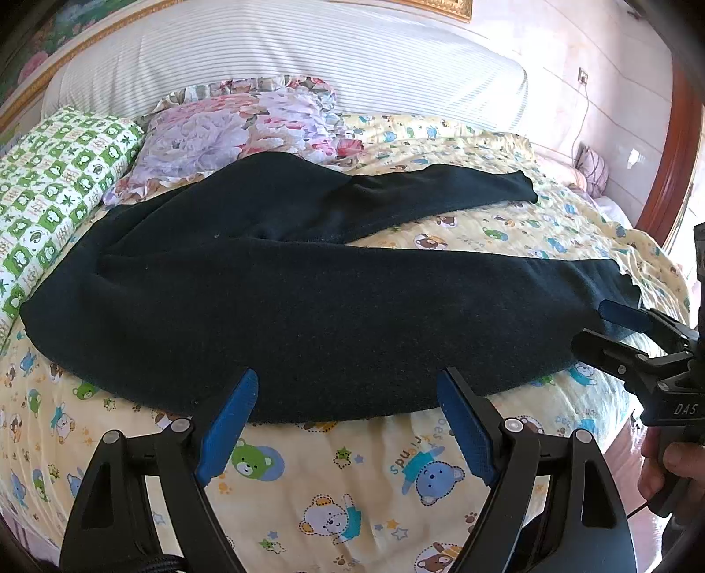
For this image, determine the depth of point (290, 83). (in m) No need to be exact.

0.44 meters.

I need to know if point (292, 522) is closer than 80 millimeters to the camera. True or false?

False.

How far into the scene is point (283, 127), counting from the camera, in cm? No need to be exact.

38 centimeters.

